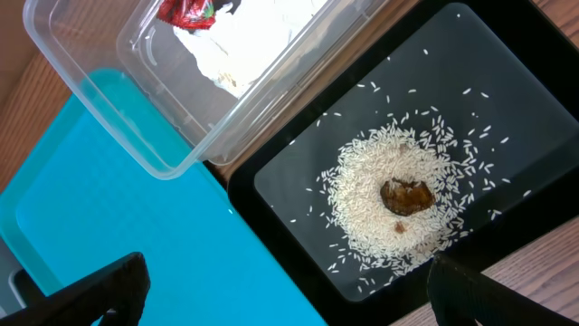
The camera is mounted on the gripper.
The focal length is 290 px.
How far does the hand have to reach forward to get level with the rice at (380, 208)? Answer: about 6.2 inches
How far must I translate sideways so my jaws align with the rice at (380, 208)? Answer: right: 3.4 inches
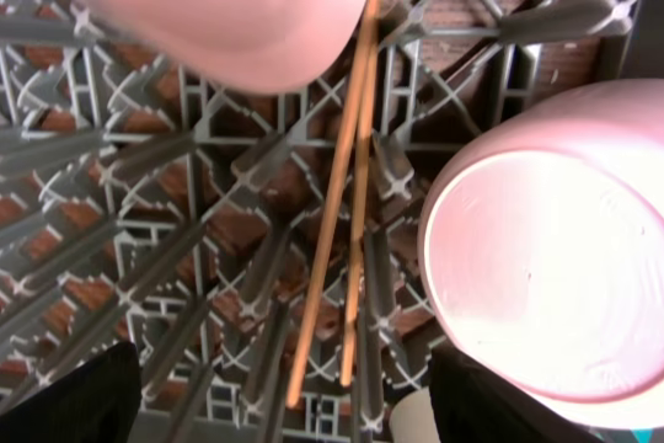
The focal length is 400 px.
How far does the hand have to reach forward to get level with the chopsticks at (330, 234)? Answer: about 4.4 inches
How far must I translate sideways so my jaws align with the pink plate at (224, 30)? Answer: left: 0.5 inches
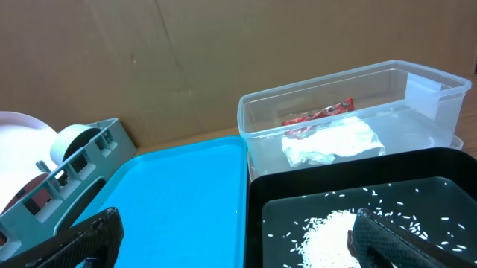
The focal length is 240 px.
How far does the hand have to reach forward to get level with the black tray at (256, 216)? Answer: about 7.2 inches
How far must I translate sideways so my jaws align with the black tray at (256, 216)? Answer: right: 1.1 inches
